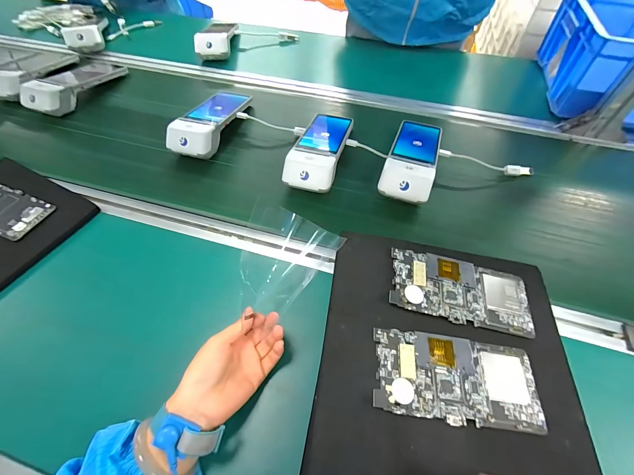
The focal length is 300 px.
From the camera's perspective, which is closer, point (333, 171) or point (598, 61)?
point (333, 171)

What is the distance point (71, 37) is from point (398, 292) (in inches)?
40.59

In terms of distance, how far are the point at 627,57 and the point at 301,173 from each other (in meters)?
0.664

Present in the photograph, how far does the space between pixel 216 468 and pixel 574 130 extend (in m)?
0.870

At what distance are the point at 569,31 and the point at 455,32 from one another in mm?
301

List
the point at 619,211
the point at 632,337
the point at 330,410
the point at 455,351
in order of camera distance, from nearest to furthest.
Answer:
1. the point at 330,410
2. the point at 455,351
3. the point at 632,337
4. the point at 619,211

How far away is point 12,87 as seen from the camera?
25.08 inches

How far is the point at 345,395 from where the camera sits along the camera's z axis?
266 millimetres

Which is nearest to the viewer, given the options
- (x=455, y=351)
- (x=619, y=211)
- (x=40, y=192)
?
(x=455, y=351)

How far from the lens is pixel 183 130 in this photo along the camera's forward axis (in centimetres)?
53.0

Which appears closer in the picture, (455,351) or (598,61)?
(455,351)

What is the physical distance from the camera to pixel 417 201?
47.2 cm

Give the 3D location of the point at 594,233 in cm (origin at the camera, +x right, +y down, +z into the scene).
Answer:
(55.0, -0.8, 59.0)

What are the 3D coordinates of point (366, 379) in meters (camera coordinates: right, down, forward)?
(0.045, 0.130, 0.271)

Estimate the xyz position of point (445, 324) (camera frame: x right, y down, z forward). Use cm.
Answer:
(13.2, 9.0, 30.7)

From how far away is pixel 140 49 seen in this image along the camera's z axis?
904 millimetres

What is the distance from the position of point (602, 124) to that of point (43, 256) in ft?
3.507

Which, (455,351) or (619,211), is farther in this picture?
(619,211)

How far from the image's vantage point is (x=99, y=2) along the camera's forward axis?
99.4cm

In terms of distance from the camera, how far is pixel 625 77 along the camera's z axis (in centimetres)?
56.9

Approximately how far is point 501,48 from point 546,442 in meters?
1.245

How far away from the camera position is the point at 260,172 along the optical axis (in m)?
0.603

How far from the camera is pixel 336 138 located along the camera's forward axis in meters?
0.555
